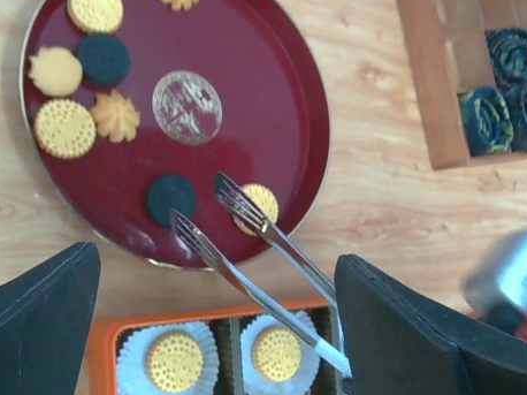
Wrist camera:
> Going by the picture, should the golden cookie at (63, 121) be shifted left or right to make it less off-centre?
Right
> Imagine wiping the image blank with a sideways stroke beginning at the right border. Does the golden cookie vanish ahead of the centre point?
No
